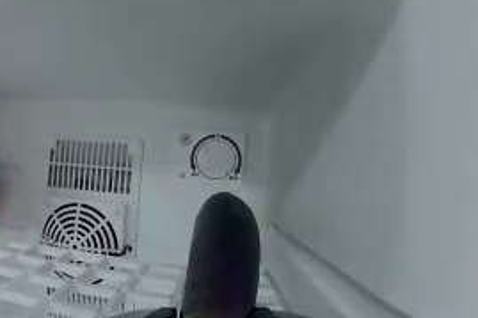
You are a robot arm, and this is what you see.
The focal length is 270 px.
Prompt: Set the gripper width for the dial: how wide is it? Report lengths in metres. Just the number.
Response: 0.045

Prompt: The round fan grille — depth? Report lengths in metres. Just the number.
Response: 0.230

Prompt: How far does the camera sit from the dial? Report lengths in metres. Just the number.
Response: 0.239

